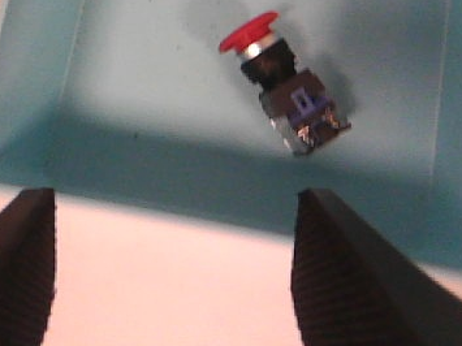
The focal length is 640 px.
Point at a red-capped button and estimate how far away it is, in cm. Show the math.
Pixel: (254, 30)
Edges: (220, 51), (277, 15)
Size in the image = √((277 − 220)² + (51 − 15)²) = 67 px
Real size ≈ 3.6 cm
Distance from the camera = focal length × real size ÷ size in the image = 640 × 3.6 ÷ 67 = 34.4 cm
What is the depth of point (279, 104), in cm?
33.2
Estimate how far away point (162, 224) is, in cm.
36.5
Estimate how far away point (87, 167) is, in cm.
37.0
